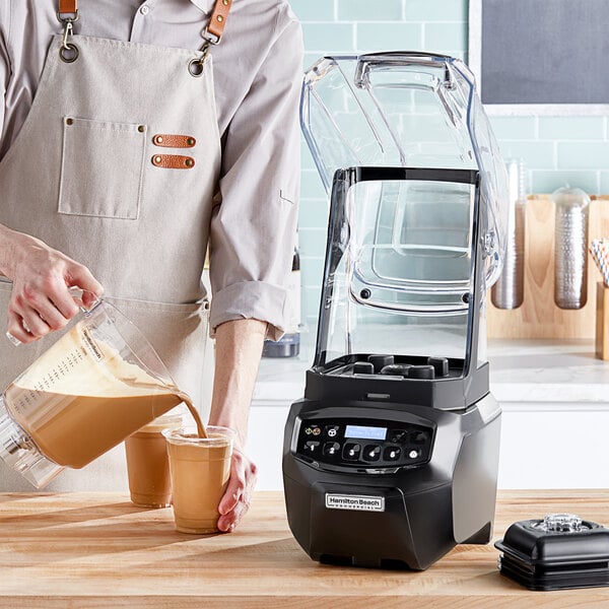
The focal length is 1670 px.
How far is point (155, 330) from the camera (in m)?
2.586
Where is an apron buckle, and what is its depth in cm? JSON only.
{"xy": [65, 46], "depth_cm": 248.7}
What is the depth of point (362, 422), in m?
1.968
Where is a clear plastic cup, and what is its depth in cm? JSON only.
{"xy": [199, 476], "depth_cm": 207.4}
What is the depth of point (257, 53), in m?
2.581
